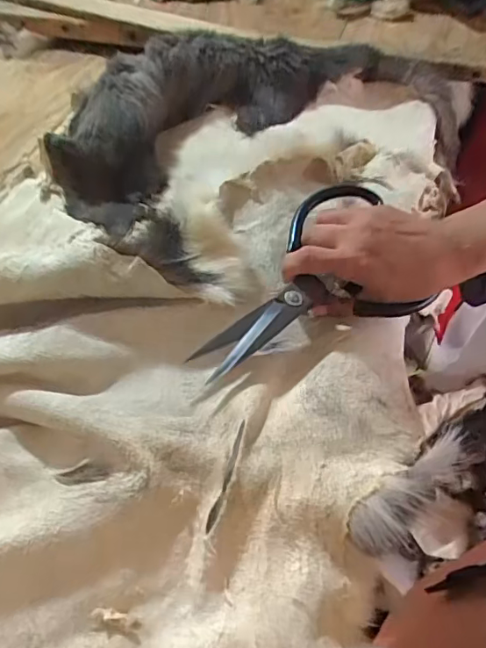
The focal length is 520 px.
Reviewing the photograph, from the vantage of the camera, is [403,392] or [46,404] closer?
[46,404]

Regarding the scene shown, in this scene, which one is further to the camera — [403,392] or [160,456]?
[403,392]

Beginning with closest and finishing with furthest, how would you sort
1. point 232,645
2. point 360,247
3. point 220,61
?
1. point 232,645
2. point 360,247
3. point 220,61

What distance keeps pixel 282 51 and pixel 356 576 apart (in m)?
0.525

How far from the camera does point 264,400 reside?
0.346 m

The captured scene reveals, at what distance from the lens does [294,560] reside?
288 millimetres

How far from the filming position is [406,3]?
64.0 cm

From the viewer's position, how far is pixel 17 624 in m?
0.269

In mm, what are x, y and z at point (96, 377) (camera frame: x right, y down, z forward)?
(-100, 36, 355)

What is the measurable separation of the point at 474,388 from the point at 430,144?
2.860 ft

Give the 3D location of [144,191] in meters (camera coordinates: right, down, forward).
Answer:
(-0.094, -0.125, 0.493)

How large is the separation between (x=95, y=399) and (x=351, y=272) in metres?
0.197

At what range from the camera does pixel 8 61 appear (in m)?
0.702

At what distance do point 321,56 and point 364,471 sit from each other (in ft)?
1.531

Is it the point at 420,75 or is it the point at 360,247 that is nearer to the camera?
the point at 360,247

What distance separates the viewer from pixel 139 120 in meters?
0.495

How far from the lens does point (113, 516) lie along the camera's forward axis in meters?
0.292

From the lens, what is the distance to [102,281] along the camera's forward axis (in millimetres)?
366

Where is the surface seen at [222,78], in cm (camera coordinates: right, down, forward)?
(-2.2, -26.6, 56.2)

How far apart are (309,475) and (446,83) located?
0.492 metres

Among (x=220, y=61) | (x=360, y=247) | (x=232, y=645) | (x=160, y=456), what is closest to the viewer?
(x=232, y=645)

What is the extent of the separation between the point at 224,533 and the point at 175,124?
443 millimetres

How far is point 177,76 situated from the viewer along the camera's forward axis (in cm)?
53.4
